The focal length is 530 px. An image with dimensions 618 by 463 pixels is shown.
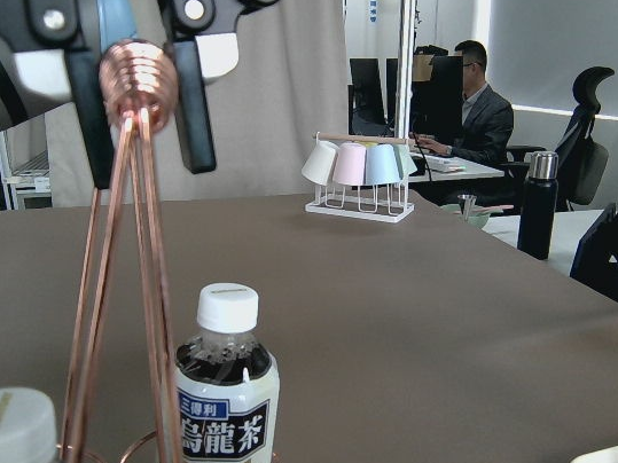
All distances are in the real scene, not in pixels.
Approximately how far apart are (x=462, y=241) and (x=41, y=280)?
0.753m

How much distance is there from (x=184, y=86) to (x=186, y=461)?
0.623ft

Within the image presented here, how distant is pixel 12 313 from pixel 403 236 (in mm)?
690

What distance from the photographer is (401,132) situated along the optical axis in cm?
139.8

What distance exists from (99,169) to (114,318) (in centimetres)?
61.8

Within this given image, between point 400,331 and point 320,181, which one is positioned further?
point 320,181

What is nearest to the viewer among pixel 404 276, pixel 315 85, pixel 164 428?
pixel 164 428

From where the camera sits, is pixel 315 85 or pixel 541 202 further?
pixel 315 85

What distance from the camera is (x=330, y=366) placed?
23.84 inches

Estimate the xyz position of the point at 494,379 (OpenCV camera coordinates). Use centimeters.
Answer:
(20.2, 16.1, 57.5)

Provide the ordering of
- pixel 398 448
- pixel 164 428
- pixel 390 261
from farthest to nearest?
1. pixel 390 261
2. pixel 398 448
3. pixel 164 428

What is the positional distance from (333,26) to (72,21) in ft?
6.145

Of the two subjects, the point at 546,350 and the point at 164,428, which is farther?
the point at 546,350

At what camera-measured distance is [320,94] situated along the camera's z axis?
6.349ft

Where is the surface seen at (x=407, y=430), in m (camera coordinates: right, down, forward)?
(0.093, 0.187, 0.497)

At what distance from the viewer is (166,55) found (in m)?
0.153

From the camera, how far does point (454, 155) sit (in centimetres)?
268.5

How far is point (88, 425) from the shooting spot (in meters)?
0.507

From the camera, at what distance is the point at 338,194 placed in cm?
135.4

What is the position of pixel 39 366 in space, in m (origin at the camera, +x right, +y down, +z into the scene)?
(-0.309, 0.155, 0.611)

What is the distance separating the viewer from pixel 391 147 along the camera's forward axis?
45.16 inches

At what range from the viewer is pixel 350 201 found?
4.306 ft

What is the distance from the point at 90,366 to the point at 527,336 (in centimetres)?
61.6
